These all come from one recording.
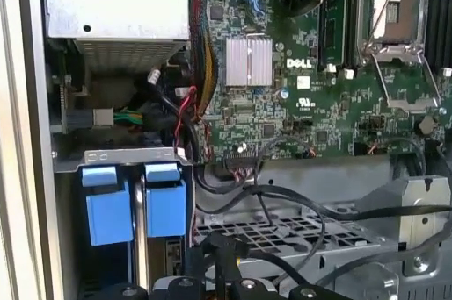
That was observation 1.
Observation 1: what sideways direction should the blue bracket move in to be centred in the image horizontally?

Right.

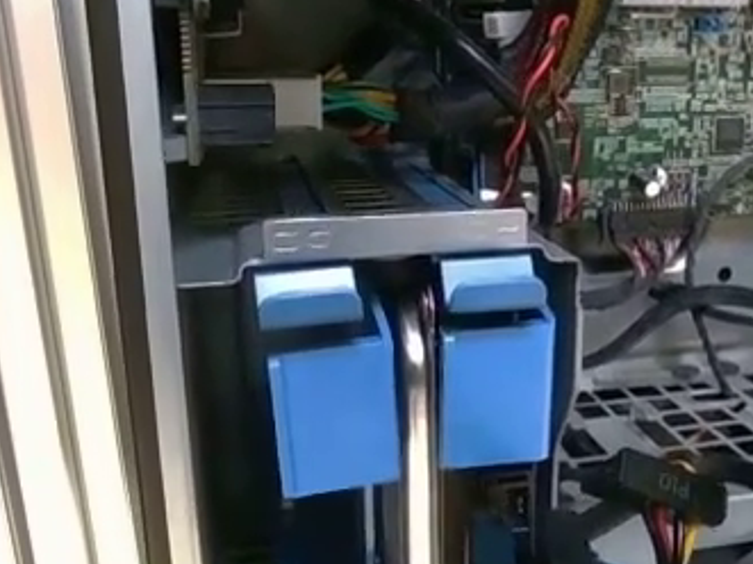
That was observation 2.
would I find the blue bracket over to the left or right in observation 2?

Right.

